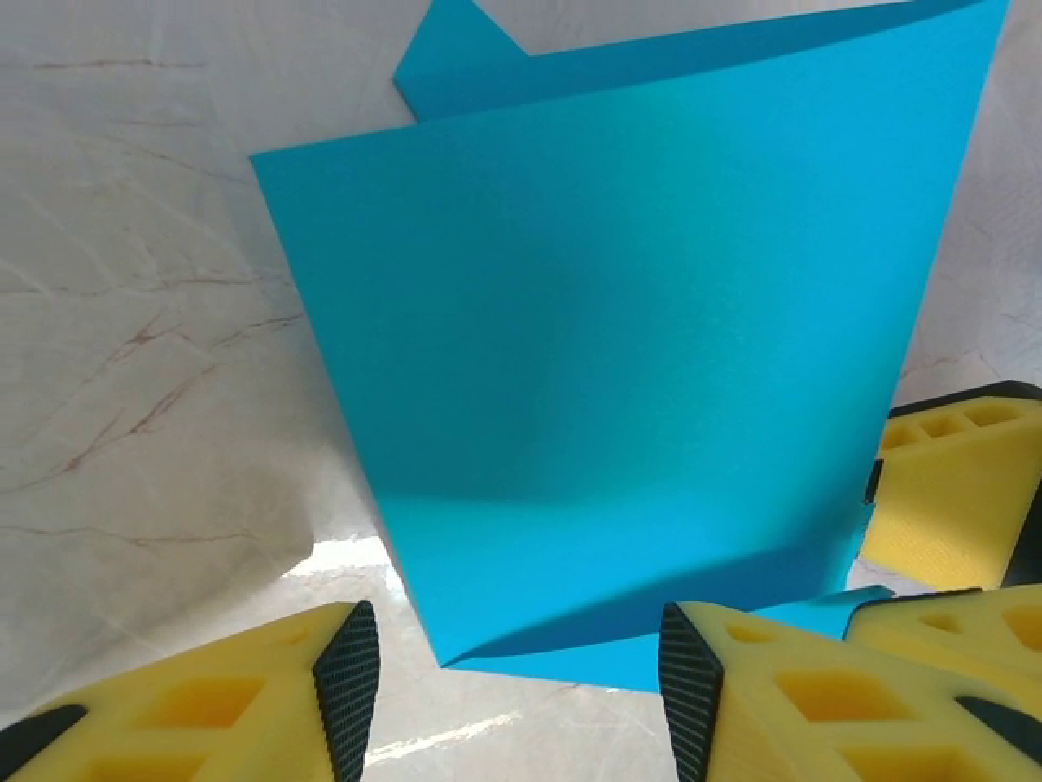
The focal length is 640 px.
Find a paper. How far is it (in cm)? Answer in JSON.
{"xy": [635, 326], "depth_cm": 10.2}
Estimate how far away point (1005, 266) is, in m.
0.209
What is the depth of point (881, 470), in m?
0.157
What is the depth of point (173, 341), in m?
0.084
